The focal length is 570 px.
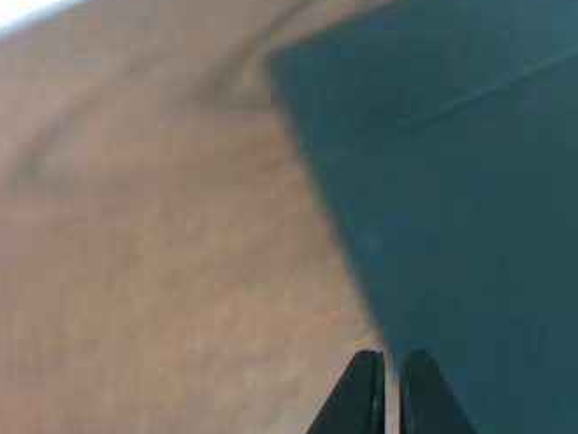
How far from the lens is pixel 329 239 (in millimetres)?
308

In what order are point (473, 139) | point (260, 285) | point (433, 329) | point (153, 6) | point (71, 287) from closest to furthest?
point (433, 329) < point (473, 139) < point (260, 285) < point (71, 287) < point (153, 6)

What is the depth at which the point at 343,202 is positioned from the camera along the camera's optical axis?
0.962 feet

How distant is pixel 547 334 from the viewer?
21.5cm

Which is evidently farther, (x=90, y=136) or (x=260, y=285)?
(x=90, y=136)

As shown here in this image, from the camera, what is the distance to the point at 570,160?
257 millimetres

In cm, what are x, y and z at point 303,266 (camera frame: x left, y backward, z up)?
(-0.8, -30.7, -2.6)

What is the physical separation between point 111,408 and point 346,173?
168 millimetres

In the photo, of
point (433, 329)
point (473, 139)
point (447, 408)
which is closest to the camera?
point (447, 408)

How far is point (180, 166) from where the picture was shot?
33.4 centimetres

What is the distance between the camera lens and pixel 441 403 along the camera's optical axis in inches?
2.84

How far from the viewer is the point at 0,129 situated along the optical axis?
362 mm

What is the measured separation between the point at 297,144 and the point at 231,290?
0.285ft

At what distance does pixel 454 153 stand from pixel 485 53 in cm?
7.3

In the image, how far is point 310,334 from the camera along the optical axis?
11.76 inches

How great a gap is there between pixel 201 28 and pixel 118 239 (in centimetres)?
13.3

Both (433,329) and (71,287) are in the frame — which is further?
(71,287)

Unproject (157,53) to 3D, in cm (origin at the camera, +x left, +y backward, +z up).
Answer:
(7.8, -35.4, 9.8)

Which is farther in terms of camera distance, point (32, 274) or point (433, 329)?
point (32, 274)

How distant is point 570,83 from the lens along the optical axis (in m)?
0.286

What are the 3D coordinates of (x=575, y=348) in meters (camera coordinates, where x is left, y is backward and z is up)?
(-0.110, -0.207, -0.051)

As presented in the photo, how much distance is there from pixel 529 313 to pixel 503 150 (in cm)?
9.1

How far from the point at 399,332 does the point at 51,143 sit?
0.763 ft
